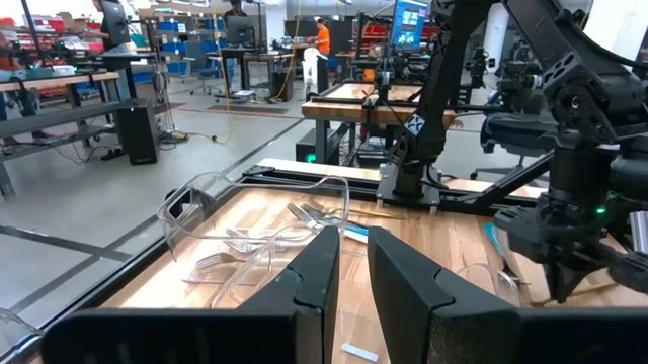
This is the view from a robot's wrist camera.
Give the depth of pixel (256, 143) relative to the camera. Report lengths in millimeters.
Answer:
3901 mm
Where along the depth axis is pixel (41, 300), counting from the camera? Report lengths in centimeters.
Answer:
160.4 cm
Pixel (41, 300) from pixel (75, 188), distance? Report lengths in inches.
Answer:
58.4 in
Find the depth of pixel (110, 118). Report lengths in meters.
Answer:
3.885 m
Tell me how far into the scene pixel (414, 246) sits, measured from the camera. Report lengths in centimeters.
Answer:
55.0 cm
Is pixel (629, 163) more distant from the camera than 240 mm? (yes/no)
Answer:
Yes
